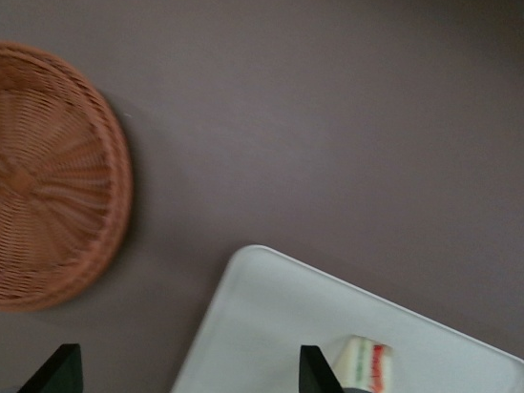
> Relative position in the image: is the basket at (18,178) right or left of the sandwich at (366,364)?
left
> If the robot picked up the tray at (276,351), which horizontal direction would it need to carry it to reach the basket at (18,178)?
left
> Does the sandwich at (366,364) measure wider than 10cm?
no
> In image coordinates, must the tray at (276,351) move up or down to reach the basket at (18,178)?
up
> To get to the sandwich at (366,364), does the basket at (18,178) need to travel up or down in the frame?
down
